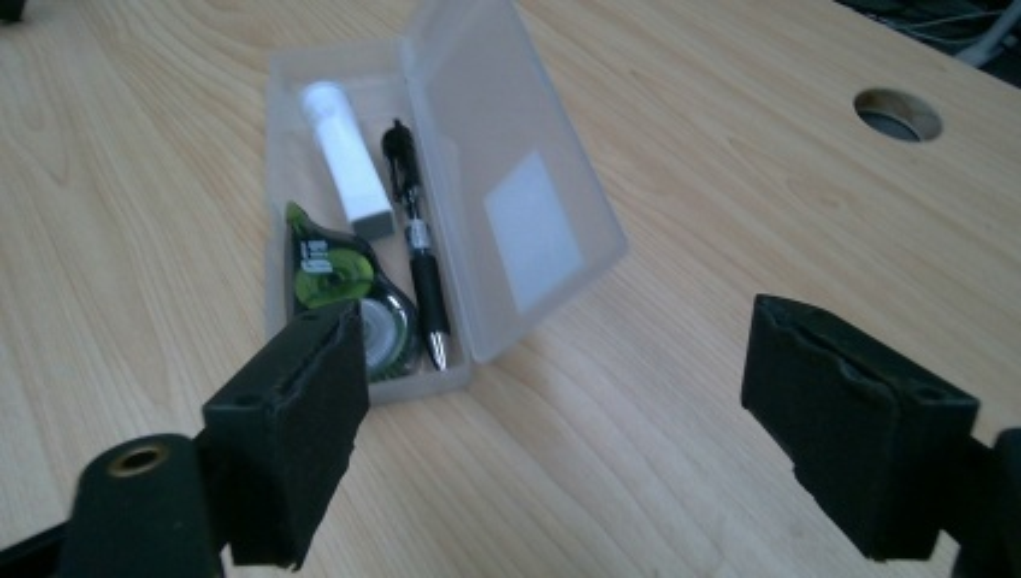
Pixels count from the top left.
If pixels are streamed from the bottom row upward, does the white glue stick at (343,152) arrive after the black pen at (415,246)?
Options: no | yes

yes

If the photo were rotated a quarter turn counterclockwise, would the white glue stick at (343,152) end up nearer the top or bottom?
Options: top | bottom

bottom

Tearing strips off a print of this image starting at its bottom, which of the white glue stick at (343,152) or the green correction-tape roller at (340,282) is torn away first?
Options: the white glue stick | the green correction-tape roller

the green correction-tape roller

